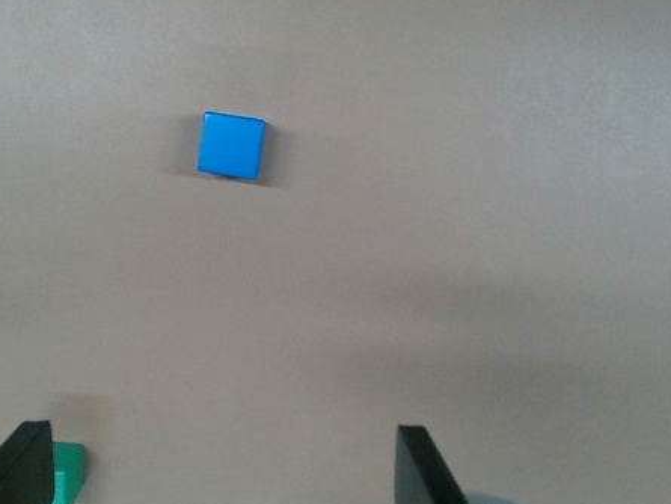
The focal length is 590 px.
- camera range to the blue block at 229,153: 48.0 centimeters
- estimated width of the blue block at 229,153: 5.1 centimeters
